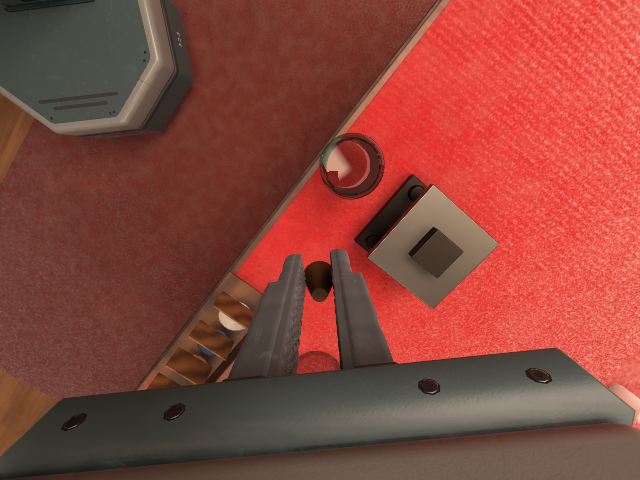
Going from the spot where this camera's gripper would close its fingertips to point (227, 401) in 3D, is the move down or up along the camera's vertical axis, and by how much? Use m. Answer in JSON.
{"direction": "down", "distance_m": 0.018}

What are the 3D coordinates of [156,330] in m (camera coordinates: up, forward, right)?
(-0.435, 1.413, -0.785)

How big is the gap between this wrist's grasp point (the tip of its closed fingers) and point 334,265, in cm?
3.5

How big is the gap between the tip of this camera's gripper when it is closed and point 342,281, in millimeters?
59

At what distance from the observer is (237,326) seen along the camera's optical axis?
1.747ft

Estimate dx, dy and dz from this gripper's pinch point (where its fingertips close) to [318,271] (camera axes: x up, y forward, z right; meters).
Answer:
(-0.002, -0.005, 0.001)

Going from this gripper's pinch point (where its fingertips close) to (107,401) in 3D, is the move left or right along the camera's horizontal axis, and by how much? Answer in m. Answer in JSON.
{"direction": "left", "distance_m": 0.052}

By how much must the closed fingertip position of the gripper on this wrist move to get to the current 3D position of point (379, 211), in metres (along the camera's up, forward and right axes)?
(0.066, 0.270, 0.098)

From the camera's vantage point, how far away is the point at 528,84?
17.28 inches

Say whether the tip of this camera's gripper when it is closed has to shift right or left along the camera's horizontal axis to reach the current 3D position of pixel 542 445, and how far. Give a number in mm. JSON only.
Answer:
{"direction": "right", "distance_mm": 39}

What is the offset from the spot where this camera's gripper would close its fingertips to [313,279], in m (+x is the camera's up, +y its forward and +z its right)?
(-0.007, -0.011, -0.003)

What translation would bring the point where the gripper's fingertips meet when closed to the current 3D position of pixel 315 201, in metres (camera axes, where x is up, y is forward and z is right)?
(0.083, 0.277, -0.006)

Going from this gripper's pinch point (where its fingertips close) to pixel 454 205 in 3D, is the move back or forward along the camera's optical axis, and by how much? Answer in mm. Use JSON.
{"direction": "forward", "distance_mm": 180}

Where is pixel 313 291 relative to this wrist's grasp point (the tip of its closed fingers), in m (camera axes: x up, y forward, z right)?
(-0.013, -0.020, -0.003)

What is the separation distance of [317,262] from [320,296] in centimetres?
3.2

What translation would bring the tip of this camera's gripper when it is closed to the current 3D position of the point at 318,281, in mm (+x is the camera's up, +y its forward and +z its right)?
(-8, -15, 1)

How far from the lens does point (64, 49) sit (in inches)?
33.80

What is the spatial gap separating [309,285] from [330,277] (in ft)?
0.054

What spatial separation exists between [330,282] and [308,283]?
0.049 feet

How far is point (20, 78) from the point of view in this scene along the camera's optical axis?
879mm
